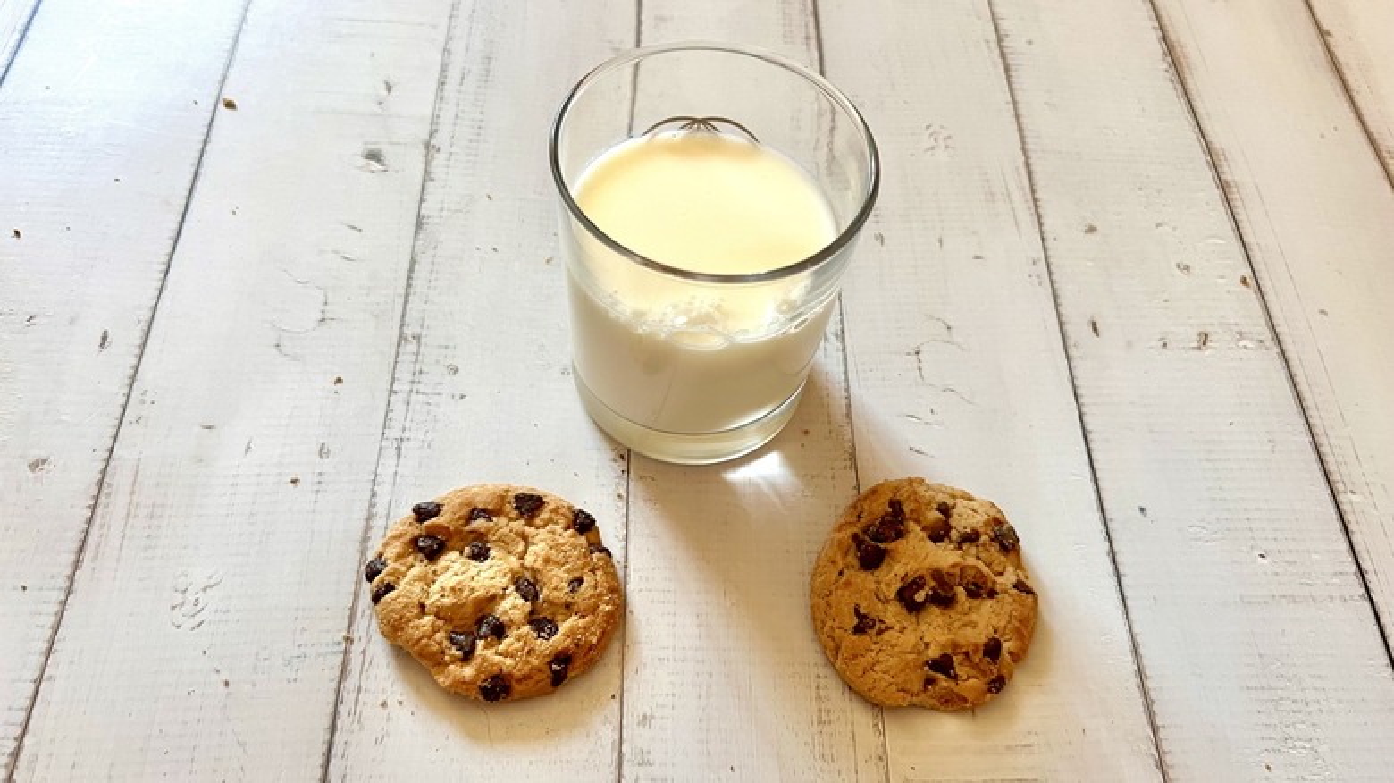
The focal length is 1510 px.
[request] Measure the width of the glass of milk from the image. A rough figure will do.
[reply] 75 millimetres
[request] Am I right that the pale cracked cookie @ (497, 590) is wider than 40 millimetres? Reply YES or NO.
[reply] YES
[request] Now find how far the pale cracked cookie @ (497, 590) is from the glass of milk @ (705, 240). A rough figure will do.
[reply] 106 millimetres
